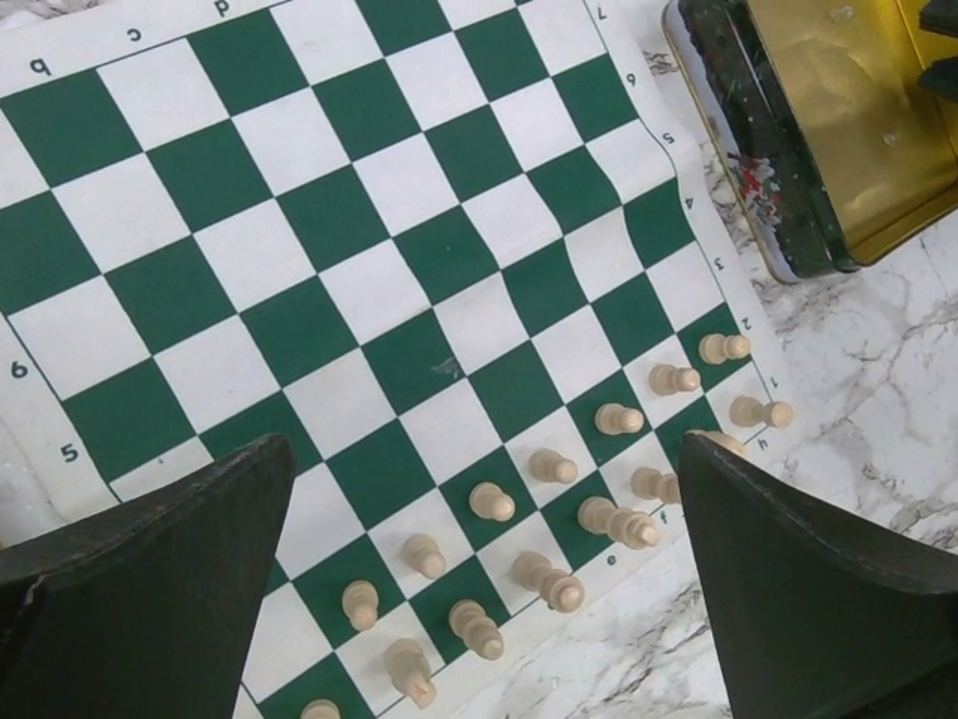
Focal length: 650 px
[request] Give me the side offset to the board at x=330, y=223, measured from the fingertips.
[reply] Left by 7 cm
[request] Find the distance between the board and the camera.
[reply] 28 cm
